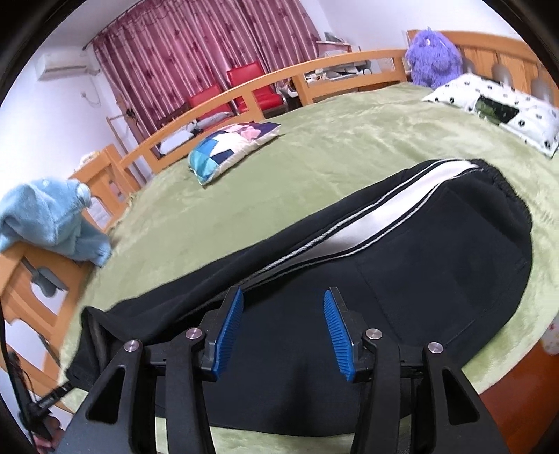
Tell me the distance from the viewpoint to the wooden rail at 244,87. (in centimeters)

About 87.5 centimeters

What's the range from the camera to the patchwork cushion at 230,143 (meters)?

About 0.679 meters

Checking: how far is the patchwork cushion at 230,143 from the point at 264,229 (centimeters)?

About 44.9 centimeters

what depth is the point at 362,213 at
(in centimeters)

About 26.1 centimeters

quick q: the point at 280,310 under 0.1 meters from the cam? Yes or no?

No

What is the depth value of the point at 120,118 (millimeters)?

About 1688 millimeters

